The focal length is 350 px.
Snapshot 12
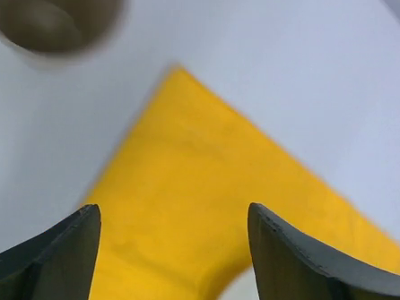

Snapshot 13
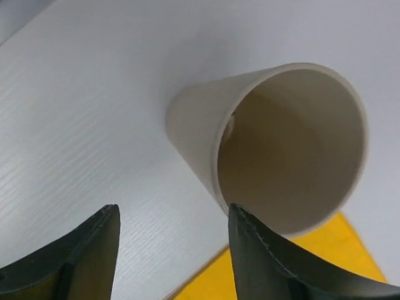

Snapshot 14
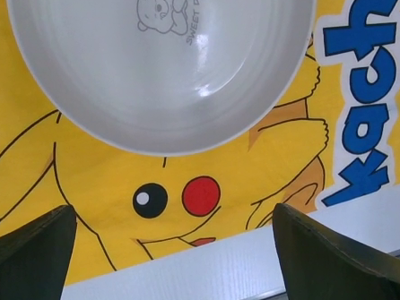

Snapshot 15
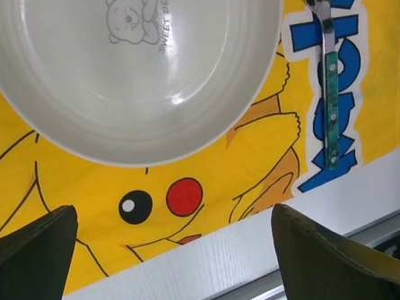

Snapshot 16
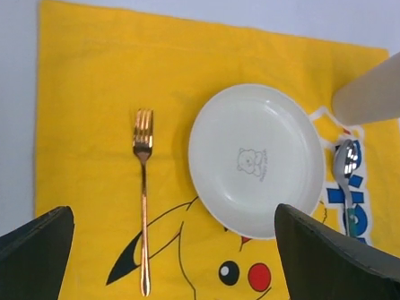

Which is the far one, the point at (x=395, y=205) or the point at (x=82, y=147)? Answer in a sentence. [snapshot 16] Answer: The point at (x=395, y=205) is the farther one.
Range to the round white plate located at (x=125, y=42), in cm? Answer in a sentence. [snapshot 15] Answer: The camera is 24.1 cm from the round white plate located at (x=125, y=42).
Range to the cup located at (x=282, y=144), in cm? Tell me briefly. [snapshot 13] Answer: 23.4 cm or so.
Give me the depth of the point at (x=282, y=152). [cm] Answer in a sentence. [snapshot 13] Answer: Its depth is about 23.2 cm.
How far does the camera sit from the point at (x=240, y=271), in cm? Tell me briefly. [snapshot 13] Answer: 12.1 cm, roughly.
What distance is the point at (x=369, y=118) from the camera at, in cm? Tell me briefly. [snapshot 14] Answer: Looks like 32.7 cm.
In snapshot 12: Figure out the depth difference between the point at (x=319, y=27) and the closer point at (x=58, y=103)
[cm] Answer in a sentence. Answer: My estimate is 12.1 cm.
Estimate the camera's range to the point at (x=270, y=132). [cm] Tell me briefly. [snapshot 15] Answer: Somewhere near 31.8 cm.
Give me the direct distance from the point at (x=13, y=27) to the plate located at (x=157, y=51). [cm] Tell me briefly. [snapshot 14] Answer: About 9.3 cm.
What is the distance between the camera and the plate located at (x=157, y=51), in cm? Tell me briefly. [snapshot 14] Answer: Roughly 25.0 cm.
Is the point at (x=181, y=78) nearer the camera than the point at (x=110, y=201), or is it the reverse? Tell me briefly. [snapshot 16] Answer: Going with the point at (x=110, y=201).
